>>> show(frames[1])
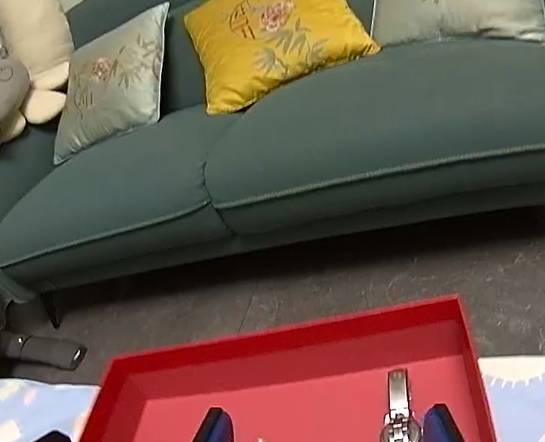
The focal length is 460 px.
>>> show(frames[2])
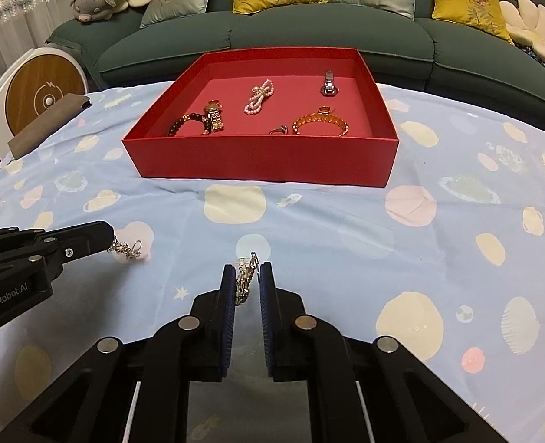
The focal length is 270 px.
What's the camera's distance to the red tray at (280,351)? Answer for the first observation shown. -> The camera sees the red tray at (280,351) at a depth of 28.1 centimetres.
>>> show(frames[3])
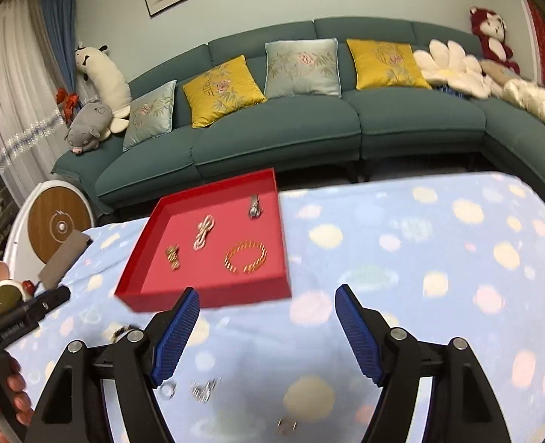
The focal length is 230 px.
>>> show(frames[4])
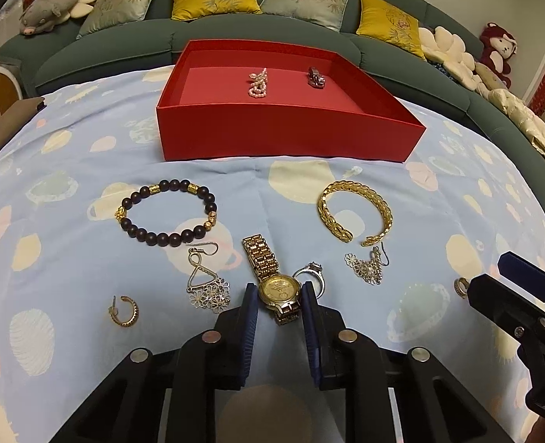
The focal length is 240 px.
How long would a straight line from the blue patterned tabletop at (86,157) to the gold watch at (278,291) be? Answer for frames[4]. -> The real-world distance between the blue patterned tabletop at (86,157) and the gold watch at (278,291) is approximately 21.1 centimetres.
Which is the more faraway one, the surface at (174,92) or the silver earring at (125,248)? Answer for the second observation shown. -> Of the two, the surface at (174,92) and the silver earring at (125,248), the farther is the surface at (174,92).
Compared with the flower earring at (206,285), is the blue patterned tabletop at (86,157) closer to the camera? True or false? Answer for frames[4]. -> false
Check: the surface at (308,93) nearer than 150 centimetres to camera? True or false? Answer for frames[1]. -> true
